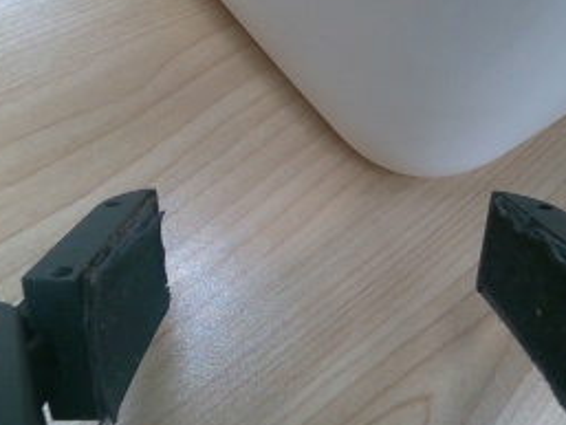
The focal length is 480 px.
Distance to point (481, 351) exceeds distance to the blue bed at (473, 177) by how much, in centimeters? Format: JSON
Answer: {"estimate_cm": null}
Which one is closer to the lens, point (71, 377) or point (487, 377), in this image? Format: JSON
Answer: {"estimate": "point (71, 377)"}
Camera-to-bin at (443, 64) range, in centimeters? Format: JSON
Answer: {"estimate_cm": 10.7}
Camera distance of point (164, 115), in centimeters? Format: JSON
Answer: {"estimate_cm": 15.1}
